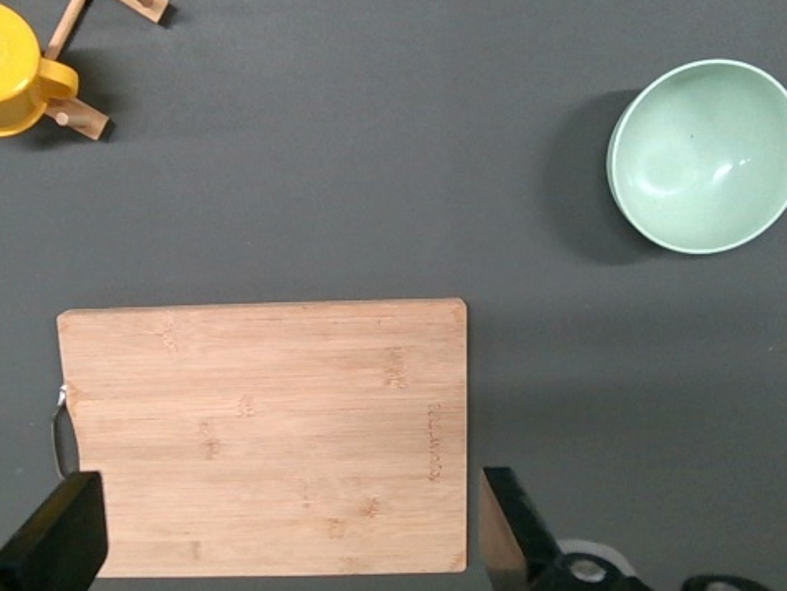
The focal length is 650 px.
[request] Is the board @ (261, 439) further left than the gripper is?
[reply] Yes
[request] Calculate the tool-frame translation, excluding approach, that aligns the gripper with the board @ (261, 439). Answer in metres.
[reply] Move 0.052 m to the left and 0.113 m down.
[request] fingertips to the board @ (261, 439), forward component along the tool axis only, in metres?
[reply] The board @ (261, 439): 0.363 m.
